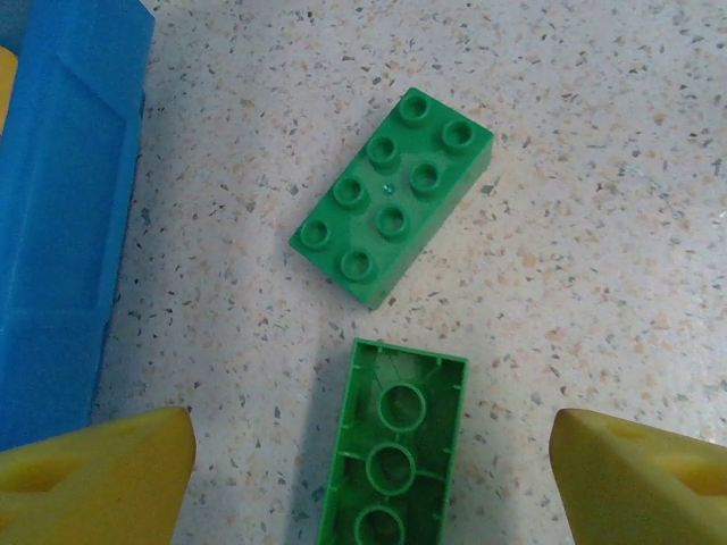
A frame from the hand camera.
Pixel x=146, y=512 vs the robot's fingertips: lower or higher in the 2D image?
In the 2D image, pixel x=146, y=512 appears lower than the robot's fingertips.
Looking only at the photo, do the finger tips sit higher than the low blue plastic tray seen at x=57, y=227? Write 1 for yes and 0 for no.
0.
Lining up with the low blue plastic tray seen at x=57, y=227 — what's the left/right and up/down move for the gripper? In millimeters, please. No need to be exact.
Move 88 millimeters to the left and 28 millimeters up.
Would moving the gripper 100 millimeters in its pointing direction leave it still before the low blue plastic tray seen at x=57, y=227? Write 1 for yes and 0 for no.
0
